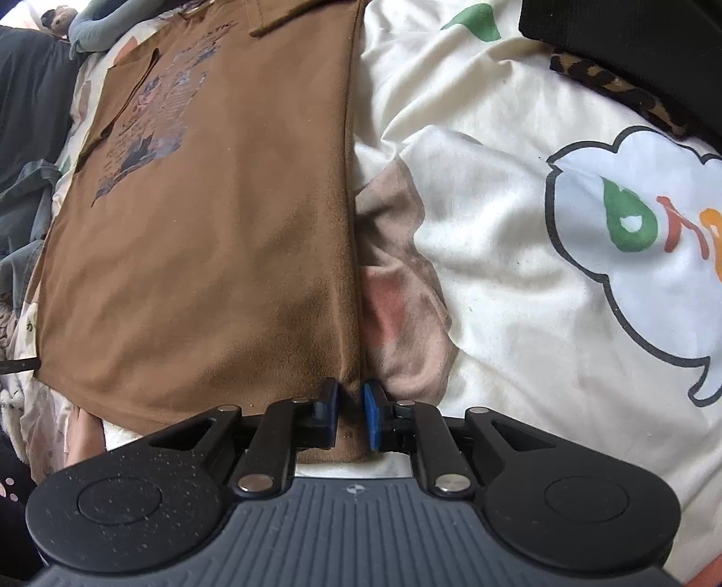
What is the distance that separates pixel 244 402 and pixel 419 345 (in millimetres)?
100

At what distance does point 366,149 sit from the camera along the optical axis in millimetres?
159

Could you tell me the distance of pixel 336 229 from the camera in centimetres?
15.8

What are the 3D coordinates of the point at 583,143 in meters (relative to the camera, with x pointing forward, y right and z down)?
(0.124, 0.111, -0.081)

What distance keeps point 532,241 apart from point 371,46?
196 millimetres

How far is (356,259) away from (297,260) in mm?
34

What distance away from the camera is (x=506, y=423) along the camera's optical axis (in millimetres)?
80

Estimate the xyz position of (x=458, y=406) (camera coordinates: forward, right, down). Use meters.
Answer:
(0.132, 0.041, 0.042)

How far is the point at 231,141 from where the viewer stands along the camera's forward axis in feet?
0.728

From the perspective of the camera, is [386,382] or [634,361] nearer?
[634,361]

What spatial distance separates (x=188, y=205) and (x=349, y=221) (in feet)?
0.477

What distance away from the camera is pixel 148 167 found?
0.899ft

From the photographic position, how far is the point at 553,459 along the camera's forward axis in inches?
2.27

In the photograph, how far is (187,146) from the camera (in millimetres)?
251

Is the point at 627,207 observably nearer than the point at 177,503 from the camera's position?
No

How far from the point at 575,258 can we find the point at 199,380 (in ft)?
0.668

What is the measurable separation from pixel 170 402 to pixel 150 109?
38.3 cm

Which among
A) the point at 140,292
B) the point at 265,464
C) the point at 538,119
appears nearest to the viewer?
the point at 265,464

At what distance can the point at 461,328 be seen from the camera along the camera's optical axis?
0.441 feet

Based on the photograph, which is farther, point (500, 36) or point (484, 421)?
point (500, 36)

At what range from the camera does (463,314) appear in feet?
0.441

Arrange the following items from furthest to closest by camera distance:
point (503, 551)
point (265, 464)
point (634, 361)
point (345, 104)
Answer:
point (345, 104) > point (634, 361) > point (265, 464) > point (503, 551)

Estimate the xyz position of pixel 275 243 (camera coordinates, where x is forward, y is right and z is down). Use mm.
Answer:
(177, -45, -34)
